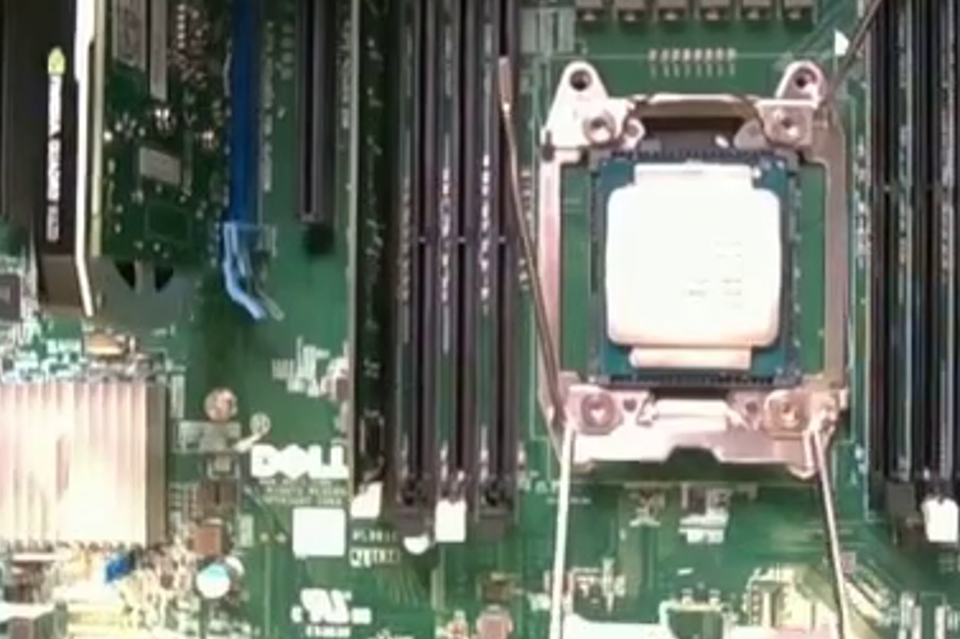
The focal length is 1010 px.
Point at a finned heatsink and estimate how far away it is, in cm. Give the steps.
Location: (67, 462)
Endpoints: (72, 378), (76, 546)
Size in pixels = √((76 − 72)² + (546 − 378)²) = 168 px
Physical size ≈ 4.2 cm
Depth = focal length × physical size / size in pixels = 1010 × 4.2 / 168 = 25.2 cm
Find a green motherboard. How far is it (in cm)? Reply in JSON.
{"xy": [301, 571], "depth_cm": 25.9}
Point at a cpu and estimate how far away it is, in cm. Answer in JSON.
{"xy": [693, 263], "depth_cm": 24.5}
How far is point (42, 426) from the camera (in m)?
0.252
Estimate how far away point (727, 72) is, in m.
0.253
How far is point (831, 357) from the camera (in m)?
0.249
